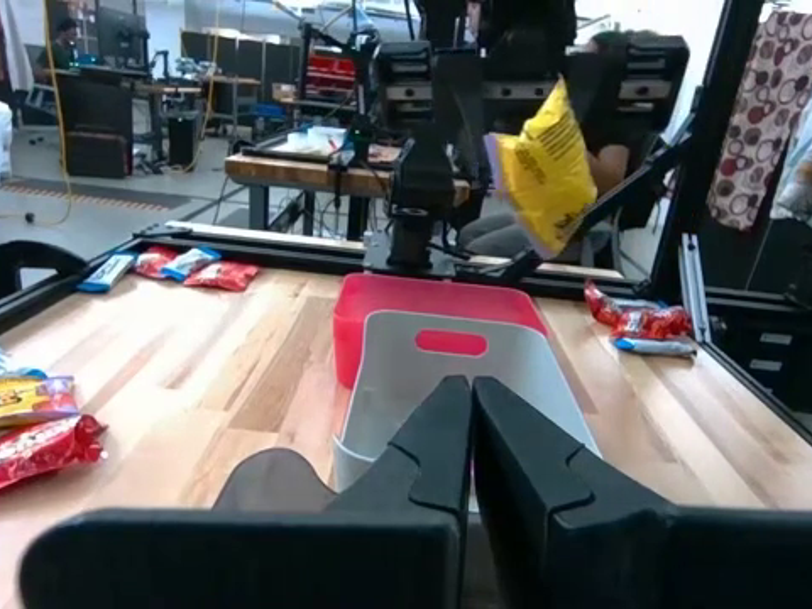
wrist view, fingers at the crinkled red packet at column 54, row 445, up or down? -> Down
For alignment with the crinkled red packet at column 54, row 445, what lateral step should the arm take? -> 9.4 inches to the left
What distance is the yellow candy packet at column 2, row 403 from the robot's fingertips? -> 15.6 inches
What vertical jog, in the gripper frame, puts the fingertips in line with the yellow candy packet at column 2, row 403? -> 5.1 inches down
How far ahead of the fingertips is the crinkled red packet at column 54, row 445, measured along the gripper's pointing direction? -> 7.4 inches
